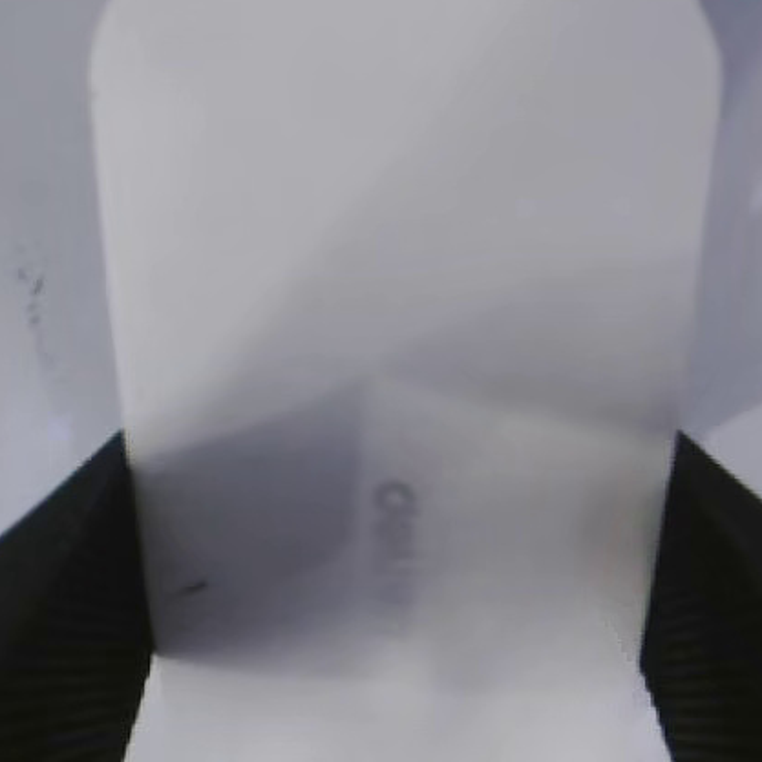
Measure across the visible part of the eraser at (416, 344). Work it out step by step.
Real size ≈ 6.0 cm
Edges: (116, 344), (686, 344)
Size in the image = 686 − 116 = 570 px
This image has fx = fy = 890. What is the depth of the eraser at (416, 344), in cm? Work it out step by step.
Distance = focal length × real size / size in the image = 890 × 6.0 / 570 = 9.4 cm
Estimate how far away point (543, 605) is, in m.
0.106
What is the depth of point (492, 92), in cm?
8.6
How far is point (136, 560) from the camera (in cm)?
10.2
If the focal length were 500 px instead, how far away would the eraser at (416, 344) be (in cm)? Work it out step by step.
Distance = focal length × real size / size in the image = 500 × 6.0 / 570 = 5.3 cm
